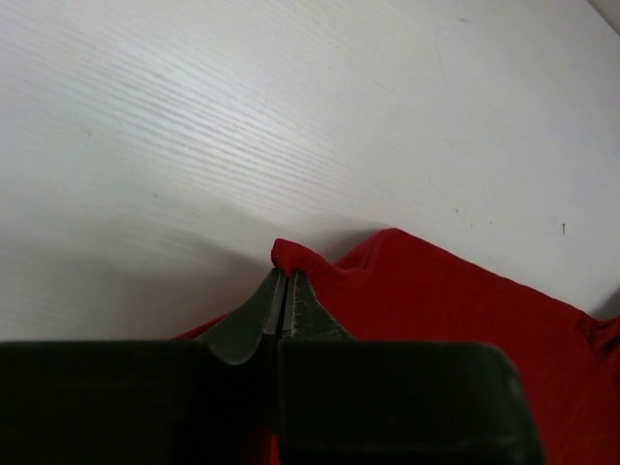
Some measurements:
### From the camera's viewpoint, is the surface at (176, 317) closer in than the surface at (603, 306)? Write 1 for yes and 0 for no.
1

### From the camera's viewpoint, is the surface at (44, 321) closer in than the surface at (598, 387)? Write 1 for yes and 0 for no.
1

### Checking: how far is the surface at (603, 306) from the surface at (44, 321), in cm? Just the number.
45.4

